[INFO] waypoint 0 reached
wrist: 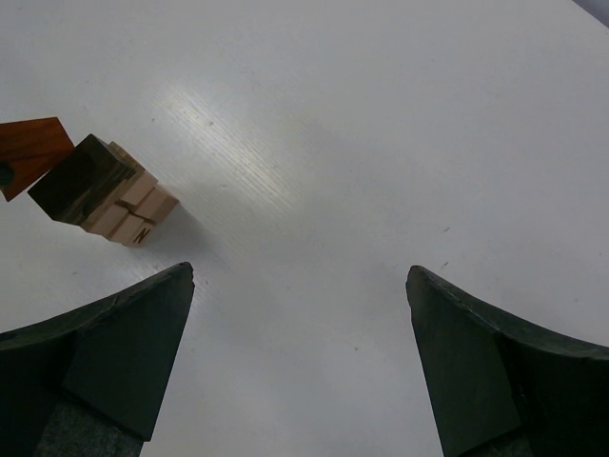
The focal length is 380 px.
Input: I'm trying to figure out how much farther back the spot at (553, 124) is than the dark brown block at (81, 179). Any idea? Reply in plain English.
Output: Around 14.1 centimeters deeper.
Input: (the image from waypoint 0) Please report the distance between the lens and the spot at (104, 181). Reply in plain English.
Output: 26.2 centimeters, roughly.
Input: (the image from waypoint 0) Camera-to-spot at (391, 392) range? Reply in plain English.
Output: I'd say 36.4 centimeters.
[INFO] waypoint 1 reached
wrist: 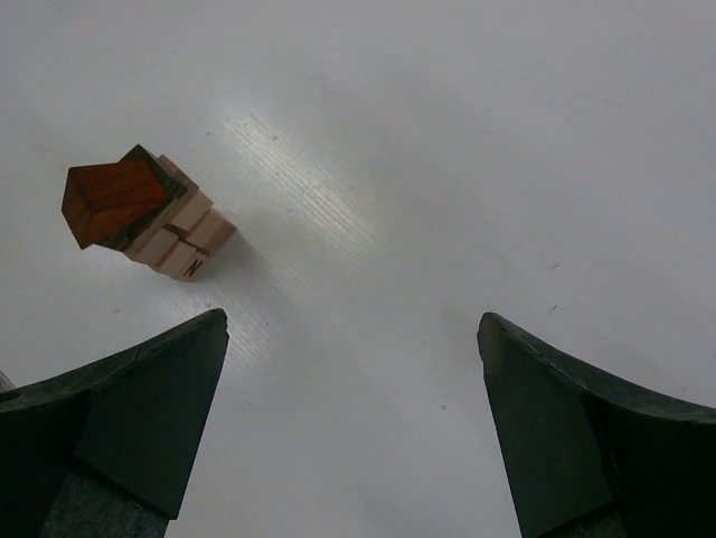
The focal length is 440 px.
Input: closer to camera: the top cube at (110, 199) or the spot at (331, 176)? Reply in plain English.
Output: Pretty sure it's the top cube at (110, 199).
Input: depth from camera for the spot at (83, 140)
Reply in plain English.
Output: I'd estimate 41.0 centimeters.
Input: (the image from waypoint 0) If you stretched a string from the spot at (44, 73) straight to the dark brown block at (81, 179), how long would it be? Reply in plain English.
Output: It's about 24.6 centimeters.
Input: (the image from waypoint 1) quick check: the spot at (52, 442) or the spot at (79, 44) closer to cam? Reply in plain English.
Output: That's the spot at (52, 442).
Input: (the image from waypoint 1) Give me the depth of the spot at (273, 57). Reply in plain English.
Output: Around 41.1 centimeters.
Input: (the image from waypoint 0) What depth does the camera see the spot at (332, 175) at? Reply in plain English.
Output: Roughly 39.1 centimeters.
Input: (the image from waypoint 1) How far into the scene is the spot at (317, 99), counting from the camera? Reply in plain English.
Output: Approximately 40.3 centimeters.
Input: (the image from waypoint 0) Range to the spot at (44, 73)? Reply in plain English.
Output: 40.8 centimeters or so.
